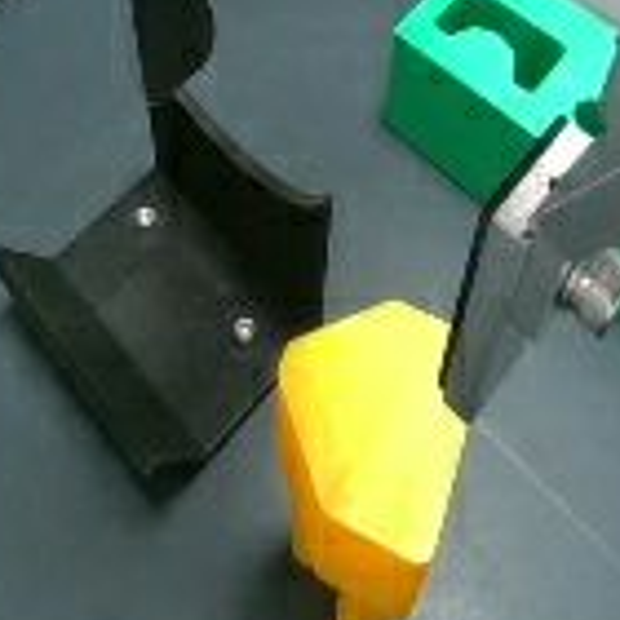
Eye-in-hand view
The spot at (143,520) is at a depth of 29.7 centimetres.
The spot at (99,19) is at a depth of 44.3 centimetres.
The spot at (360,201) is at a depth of 38.3 centimetres.
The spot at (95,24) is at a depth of 44.1 centimetres.
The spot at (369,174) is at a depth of 39.3 centimetres.
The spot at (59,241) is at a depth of 36.2 centimetres.
